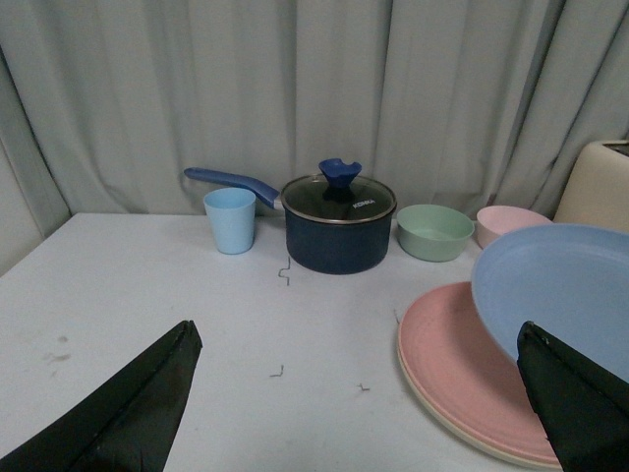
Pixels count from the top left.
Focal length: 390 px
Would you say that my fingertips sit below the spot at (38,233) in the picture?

Yes.

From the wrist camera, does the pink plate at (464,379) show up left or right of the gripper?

Right, I think.

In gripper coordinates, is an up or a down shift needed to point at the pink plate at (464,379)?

It's down in the gripper's frame.

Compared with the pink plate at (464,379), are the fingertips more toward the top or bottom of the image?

The fingertips are nearer the top of the image than the pink plate at (464,379).

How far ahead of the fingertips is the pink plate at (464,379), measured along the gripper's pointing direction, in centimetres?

Approximately 19.2 cm.

